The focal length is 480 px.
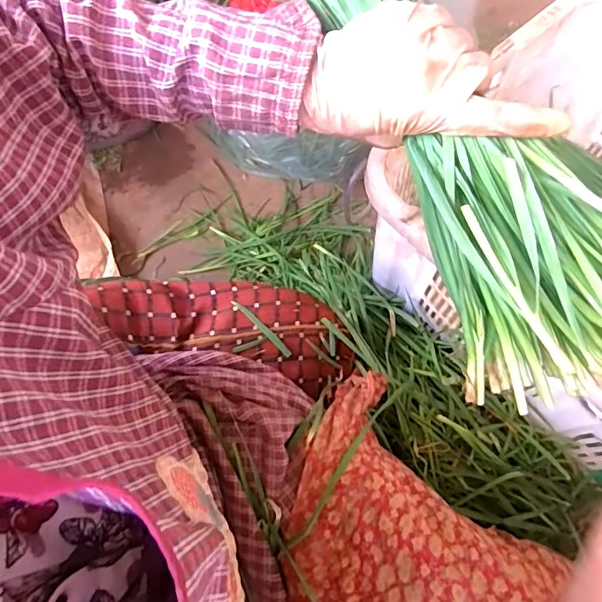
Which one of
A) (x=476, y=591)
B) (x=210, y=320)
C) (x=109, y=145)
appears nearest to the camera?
(x=476, y=591)

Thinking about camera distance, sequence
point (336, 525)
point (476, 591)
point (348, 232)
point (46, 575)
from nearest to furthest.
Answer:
point (46, 575)
point (476, 591)
point (336, 525)
point (348, 232)

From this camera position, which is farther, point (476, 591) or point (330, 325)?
point (330, 325)

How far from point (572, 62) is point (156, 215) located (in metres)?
0.749

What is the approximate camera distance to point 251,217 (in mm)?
911

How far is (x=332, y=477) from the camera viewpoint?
41.0 cm

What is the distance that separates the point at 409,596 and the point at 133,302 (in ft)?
1.263

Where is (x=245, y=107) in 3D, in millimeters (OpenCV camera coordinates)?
(-36, -127, 301)

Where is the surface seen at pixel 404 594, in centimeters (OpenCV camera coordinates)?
(7.5, 21.1, 37.1)

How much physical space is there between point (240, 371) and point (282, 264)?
1.285 feet

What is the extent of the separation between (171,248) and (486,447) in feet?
2.030

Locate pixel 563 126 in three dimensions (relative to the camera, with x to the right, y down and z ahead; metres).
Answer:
(0.154, -0.103, 0.272)

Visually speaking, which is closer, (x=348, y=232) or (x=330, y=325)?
(x=330, y=325)

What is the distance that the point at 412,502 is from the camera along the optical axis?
41.3 centimetres

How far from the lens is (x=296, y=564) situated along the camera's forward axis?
0.399 metres

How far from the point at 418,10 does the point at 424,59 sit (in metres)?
0.034

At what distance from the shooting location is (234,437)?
428 mm

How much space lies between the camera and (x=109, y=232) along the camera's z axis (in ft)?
2.978

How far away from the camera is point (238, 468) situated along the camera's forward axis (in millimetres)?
419

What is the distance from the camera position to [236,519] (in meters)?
0.405

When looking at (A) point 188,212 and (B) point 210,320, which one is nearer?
(B) point 210,320

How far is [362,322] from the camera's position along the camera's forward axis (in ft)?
2.227

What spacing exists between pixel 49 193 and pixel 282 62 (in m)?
0.161
